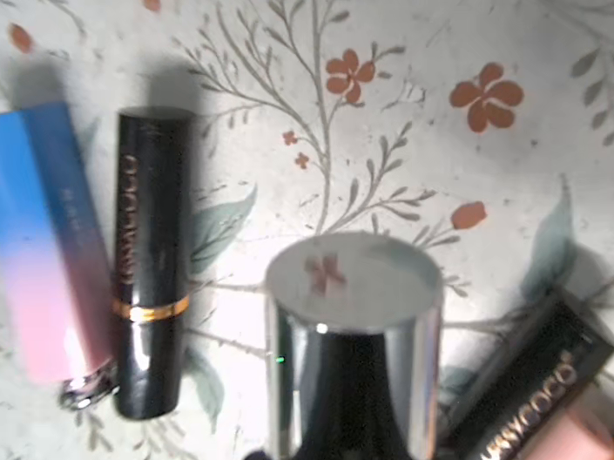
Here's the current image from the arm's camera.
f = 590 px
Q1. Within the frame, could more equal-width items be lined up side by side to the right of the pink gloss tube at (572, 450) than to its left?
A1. no

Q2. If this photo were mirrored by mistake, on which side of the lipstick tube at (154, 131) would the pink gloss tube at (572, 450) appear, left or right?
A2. left

